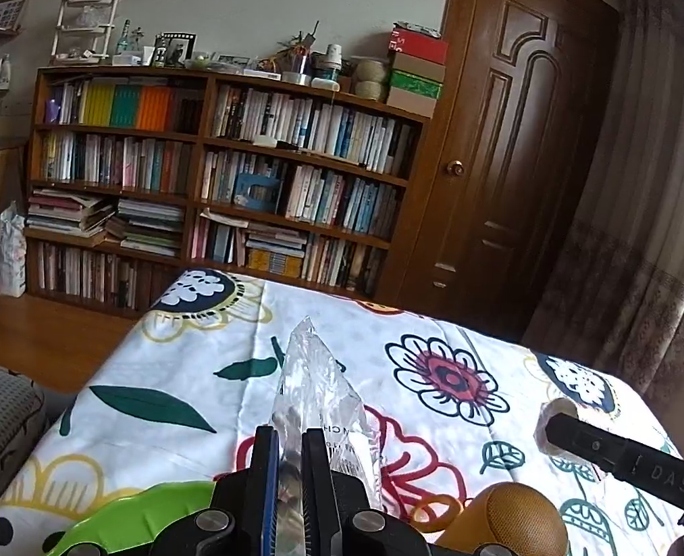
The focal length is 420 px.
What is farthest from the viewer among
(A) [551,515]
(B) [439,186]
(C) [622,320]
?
(B) [439,186]

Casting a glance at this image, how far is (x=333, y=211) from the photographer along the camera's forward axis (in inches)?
63.92

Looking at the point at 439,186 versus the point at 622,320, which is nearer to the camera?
the point at 622,320

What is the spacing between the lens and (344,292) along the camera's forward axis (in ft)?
5.658

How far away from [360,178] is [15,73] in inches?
69.54

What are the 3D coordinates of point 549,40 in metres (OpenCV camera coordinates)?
(0.998, -1.125, 1.538)

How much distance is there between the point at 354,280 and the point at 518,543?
61.01 inches

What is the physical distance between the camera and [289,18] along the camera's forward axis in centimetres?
145.9

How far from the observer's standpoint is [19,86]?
4.671 feet

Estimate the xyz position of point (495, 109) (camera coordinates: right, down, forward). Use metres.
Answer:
(0.693, -0.755, 1.651)

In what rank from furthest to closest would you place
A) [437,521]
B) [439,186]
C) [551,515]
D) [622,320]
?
[439,186] → [622,320] → [437,521] → [551,515]

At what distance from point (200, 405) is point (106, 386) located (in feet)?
0.273

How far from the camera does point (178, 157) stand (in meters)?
1.509

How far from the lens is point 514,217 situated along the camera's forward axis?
1.824m

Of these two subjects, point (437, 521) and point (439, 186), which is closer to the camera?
point (437, 521)

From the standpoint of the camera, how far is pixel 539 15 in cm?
149.4

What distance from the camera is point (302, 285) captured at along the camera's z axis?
5.555ft

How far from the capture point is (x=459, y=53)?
154.5 cm

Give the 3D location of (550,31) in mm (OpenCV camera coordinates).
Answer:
(1006, -1173, 1521)

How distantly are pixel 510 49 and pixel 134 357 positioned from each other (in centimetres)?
189.9

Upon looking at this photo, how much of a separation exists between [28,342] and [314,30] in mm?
1702

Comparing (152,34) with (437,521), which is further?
(152,34)

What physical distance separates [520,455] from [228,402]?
28.6 centimetres
